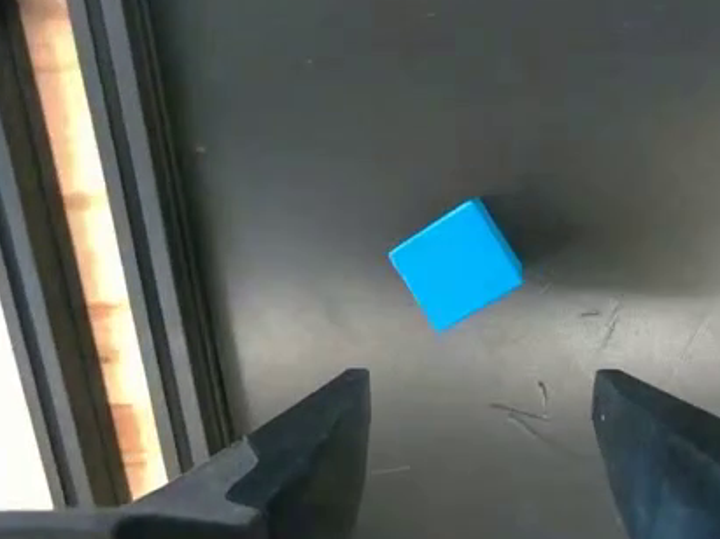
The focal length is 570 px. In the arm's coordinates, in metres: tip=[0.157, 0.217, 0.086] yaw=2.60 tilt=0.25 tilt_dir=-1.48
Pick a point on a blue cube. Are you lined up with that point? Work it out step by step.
Blue cube: at (456, 265)
Where the gripper would land: (501, 310)
Error right in the image: about -0.013 m
Error up in the image: about 0.019 m
Image right, in the arm's axes = (cos(yaw), sin(yaw)) = (cos(2.60), sin(2.60)) = (-0.857, 0.516)
Image up, in the arm's axes = (-sin(yaw), cos(yaw)) = (-0.516, -0.857)
Move = error right * image right + error up * image up = -0.013 * (-0.857, 0.516) + 0.019 * (-0.516, -0.857) = (0.001, -0.023) m
Goal = tip + move = (0.157, 0.217) + (0.001, -0.023) = (0.158, 0.194) m
Distance to move = sqrt(0.001^2 + (-0.023)^2) = 0.023 m
Lined up (within 0.02 m)? 0.023 >= 0.02, so no
